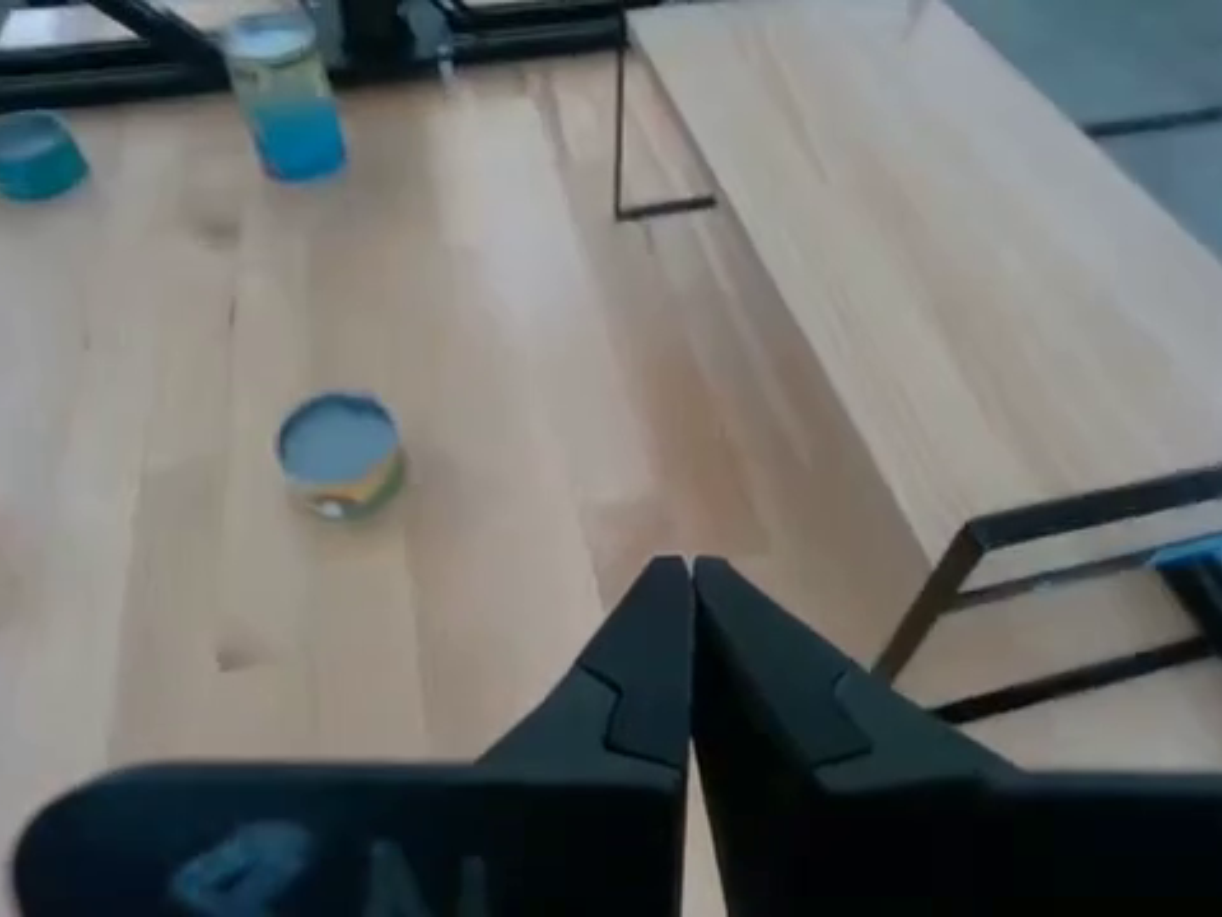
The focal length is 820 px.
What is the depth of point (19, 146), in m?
0.602
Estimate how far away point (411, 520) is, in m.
0.447
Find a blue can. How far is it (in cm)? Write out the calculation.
Position in the image: (268, 39)
Edges: (243, 106), (327, 84)
Size in the image = √((327 − 243)² + (106 − 84)²) = 87 px
Physical size ≈ 6.2 cm
Distance = focal length × physical size / size in the image = 820 × 6.2 / 87 = 58.4 cm
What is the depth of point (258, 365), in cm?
51.5
